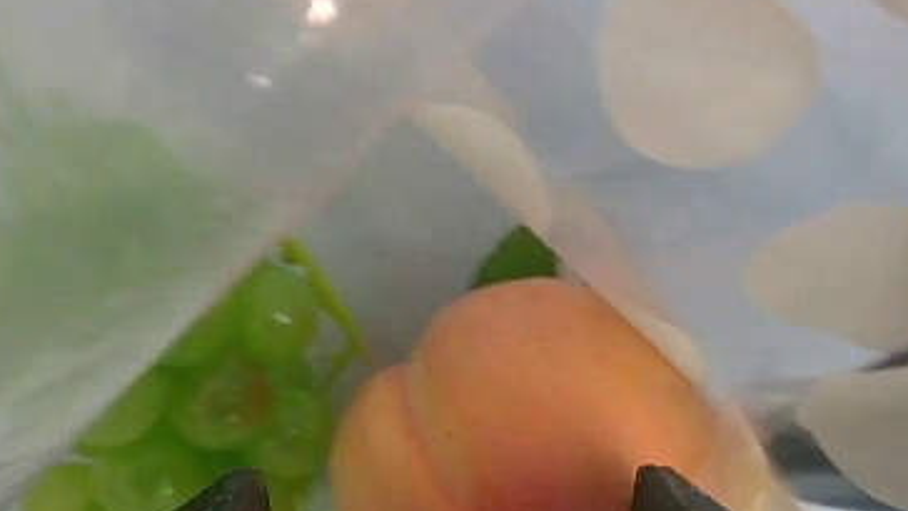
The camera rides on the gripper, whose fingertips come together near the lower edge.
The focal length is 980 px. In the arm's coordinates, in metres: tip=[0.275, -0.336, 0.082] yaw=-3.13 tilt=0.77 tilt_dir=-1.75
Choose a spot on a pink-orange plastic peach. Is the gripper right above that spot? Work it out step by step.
Pink-orange plastic peach: at (500, 454)
Where the gripper would land: (443, 480)
Offset right in the picture: about 0.008 m
Offset up in the picture: about 0.005 m
Picture right, in the arm's axes = (cos(yaw), sin(yaw)) = (cos(-3.13), sin(-3.13)) = (-1.000, -0.012)
Picture up, in the arm's axes = (-sin(yaw), cos(yaw)) = (0.012, -1.000)
Move = offset right * picture right + offset up * picture up = 0.008 * (-1.000, -0.012) + 0.005 * (0.012, -1.000) = (-0.008, -0.005) m
New position = tip + move = (0.275, -0.336) + (-0.008, -0.005) = (0.267, -0.341) m
Length of the move = sqrt((-0.008)^2 + (-0.005)^2) = 0.009 m
Lined up (within 0.02 m)? 0.009 < 0.02, so yes
